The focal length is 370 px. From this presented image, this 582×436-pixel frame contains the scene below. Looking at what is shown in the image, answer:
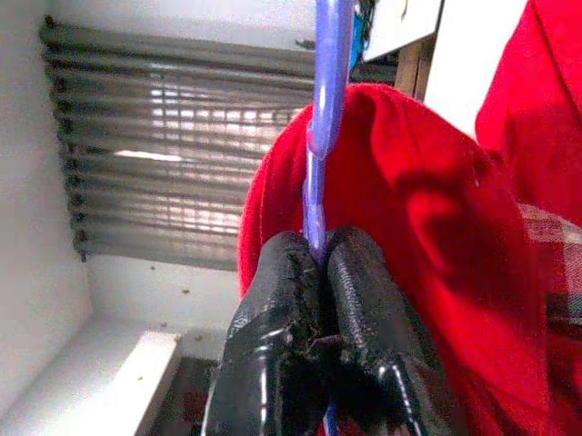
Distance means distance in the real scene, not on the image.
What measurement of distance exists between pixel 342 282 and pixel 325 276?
0.010 m

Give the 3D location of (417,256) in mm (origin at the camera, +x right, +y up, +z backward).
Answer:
(50, -17, -148)

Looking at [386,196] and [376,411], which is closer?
[376,411]

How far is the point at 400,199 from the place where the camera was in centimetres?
14.6

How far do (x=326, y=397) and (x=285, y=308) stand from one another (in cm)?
1.5

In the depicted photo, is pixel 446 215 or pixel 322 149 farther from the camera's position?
pixel 446 215

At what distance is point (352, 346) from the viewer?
0.197 ft

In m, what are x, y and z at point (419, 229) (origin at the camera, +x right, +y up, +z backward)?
(0.050, -0.006, -0.146)

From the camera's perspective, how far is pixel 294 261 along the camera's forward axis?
76 mm

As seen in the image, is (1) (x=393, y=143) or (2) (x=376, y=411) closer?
(2) (x=376, y=411)

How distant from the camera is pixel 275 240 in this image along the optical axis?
87mm

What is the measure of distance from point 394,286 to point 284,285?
21 mm

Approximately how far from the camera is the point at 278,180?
0.390 ft

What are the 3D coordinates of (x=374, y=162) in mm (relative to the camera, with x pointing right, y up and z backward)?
(31, 20, -142)

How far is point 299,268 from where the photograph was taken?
0.243 feet

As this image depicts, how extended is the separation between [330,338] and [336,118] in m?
0.041

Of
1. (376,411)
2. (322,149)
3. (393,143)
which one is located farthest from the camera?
(393,143)

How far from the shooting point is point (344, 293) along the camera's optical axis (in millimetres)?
68

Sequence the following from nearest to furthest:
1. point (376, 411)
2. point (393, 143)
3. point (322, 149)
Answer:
1. point (376, 411)
2. point (322, 149)
3. point (393, 143)

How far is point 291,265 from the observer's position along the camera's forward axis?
74mm

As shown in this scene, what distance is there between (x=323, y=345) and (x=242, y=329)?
0.014 metres

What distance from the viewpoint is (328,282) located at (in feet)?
0.261

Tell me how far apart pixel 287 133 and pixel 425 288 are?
0.277 feet
